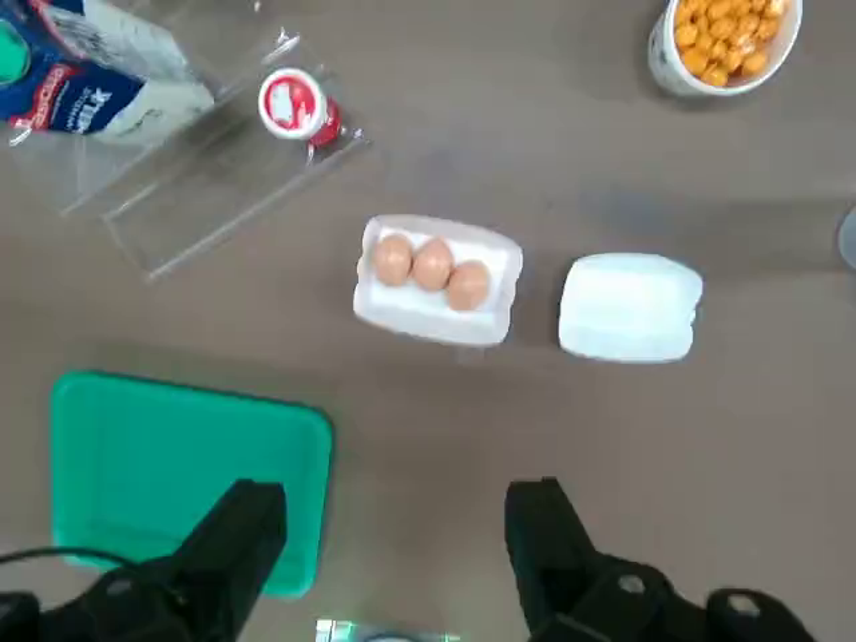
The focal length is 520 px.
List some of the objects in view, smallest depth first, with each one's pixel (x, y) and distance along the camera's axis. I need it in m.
bowl of yellow snacks: [697, 47]; 0.495 m
white plastic container: [665, 64]; 0.501 m
brown egg: [392, 258]; 0.549 m
brown egg: [434, 261]; 0.551 m
brown egg: [468, 286]; 0.553 m
white egg tray: [408, 309]; 0.575 m
clear plastic bag: [163, 202]; 0.576 m
white plastic container: [621, 308]; 0.588 m
green plastic tray: [137, 464]; 0.651 m

